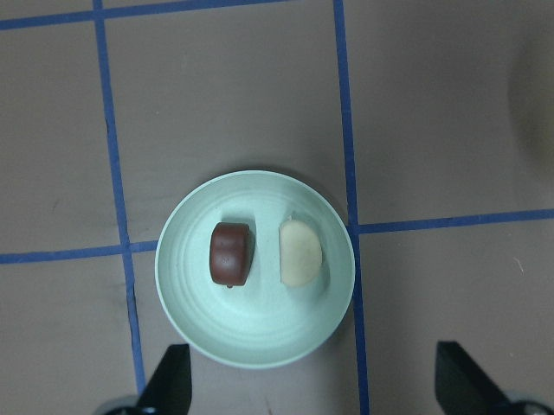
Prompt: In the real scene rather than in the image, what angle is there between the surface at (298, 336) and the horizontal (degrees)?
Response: 37

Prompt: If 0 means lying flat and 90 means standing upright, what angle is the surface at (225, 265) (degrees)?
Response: 4

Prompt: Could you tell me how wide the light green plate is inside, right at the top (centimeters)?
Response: 19.4

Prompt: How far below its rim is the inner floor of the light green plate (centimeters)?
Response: 2.4

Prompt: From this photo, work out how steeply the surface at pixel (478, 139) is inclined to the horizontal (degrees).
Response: 0

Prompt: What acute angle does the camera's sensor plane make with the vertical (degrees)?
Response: 84

